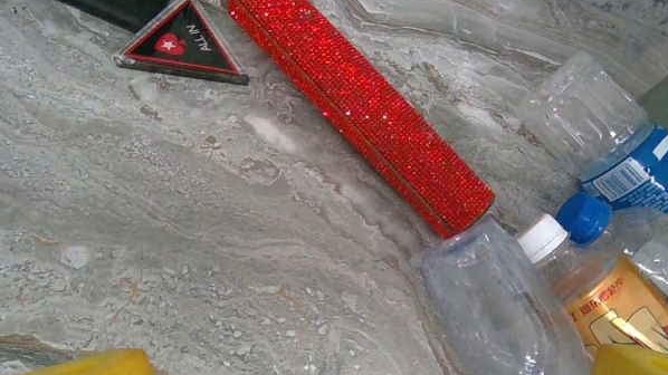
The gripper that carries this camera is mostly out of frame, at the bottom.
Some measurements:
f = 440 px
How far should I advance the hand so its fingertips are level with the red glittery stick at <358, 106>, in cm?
16.9 cm ahead.

